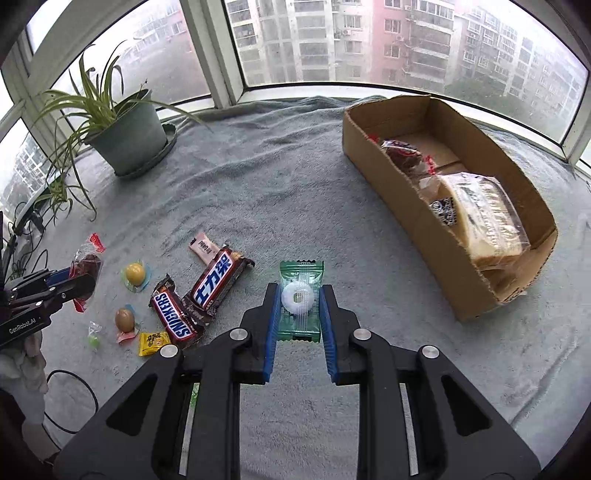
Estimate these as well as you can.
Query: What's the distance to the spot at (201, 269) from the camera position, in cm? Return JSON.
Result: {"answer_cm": 21.4}
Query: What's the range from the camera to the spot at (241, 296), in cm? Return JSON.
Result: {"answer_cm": 19.6}
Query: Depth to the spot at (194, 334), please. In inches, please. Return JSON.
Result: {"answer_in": 6.7}
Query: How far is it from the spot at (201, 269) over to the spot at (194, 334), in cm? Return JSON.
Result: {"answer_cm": 6.8}
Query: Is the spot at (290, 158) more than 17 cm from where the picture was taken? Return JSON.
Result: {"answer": true}
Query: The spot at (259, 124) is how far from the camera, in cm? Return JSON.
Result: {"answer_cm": 33.0}
